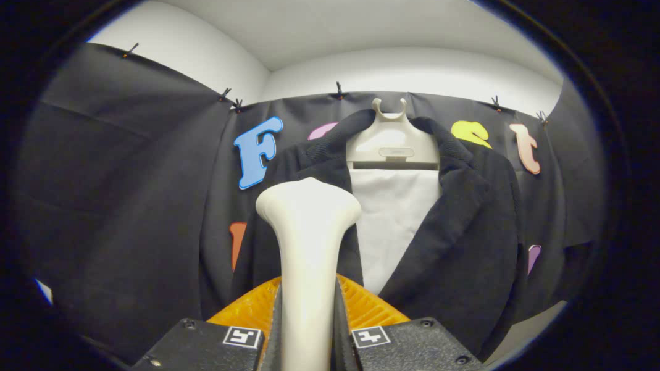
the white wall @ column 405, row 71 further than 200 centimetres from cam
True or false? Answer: False
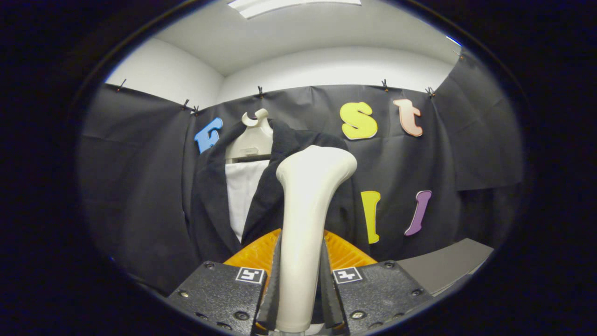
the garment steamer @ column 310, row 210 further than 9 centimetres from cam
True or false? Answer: True
